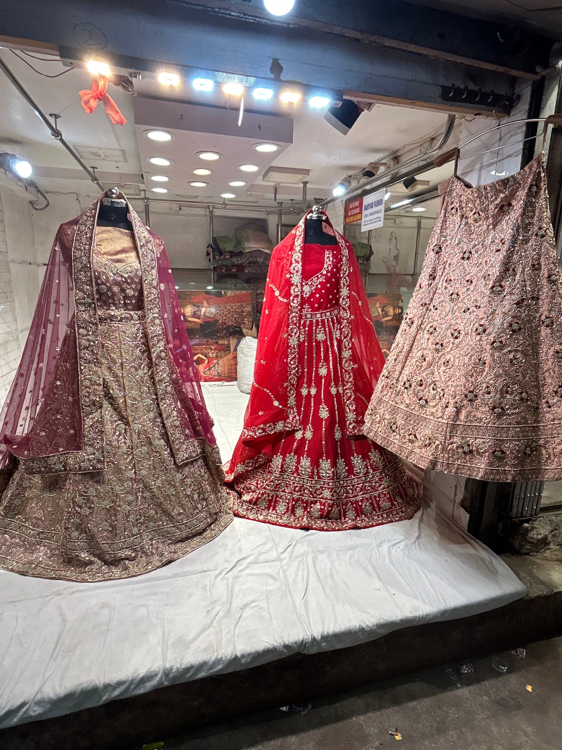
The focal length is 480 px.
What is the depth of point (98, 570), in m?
2.00
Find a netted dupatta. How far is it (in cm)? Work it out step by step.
Pixel: (285, 352)
Endpoints: (265, 462), (341, 235)
Size in pixels = sqrt((341 - 265)^2 + (462 - 235)^2) = 239 px
Physical size ≈ 124.3 cm
Distance = focal length * physical size / size in pixels = 480 * 124.3 / 239 = 249.6 cm
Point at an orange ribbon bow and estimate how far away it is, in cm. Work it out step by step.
Pixel: (102, 97)
Endpoints: (91, 82), (122, 124)
Size in pixels = sqrt((122 - 91)^2 + (124 - 82)^2) = 52 px
Physical size ≈ 19.7 cm
Distance = focal length * physical size / size in pixels = 480 * 19.7 / 52 = 181.8 cm
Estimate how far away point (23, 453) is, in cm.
204.5
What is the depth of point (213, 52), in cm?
166.7
